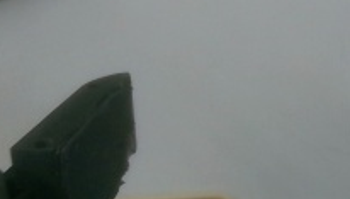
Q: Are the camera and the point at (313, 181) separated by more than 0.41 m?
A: no
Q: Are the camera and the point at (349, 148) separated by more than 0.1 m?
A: yes
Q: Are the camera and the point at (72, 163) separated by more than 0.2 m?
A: no
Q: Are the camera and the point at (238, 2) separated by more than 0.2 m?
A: yes
